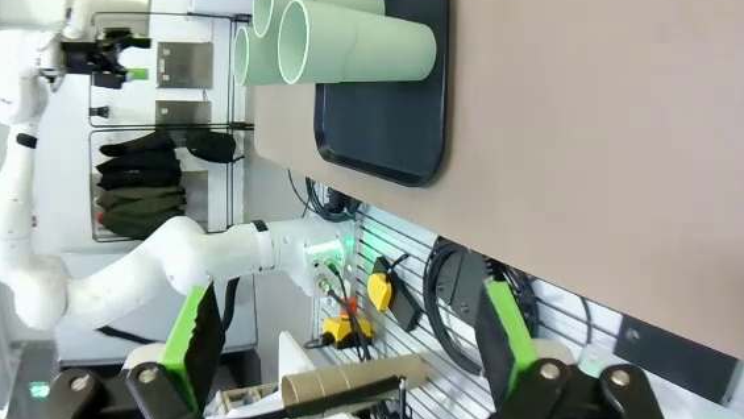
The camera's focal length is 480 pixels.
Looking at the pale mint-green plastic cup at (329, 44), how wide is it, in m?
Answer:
0.073 m
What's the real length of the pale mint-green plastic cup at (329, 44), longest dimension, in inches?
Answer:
6.8 in
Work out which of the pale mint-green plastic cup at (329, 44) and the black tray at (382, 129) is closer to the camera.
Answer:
The pale mint-green plastic cup
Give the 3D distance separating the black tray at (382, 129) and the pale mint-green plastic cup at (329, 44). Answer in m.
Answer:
0.202 m
